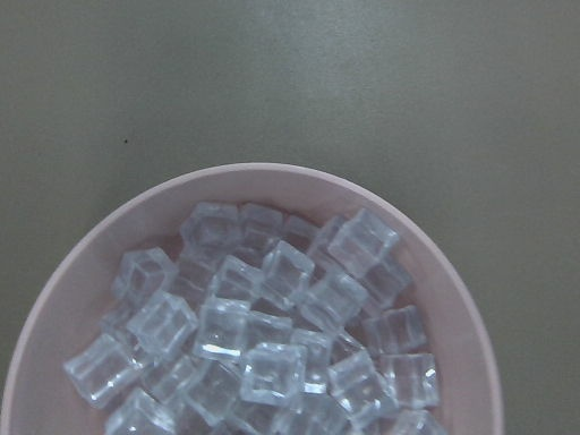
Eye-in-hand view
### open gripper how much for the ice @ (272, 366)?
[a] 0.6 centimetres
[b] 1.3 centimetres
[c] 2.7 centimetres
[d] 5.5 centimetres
[c]

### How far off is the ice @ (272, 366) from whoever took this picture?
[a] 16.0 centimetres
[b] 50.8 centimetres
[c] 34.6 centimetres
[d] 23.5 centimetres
[d]

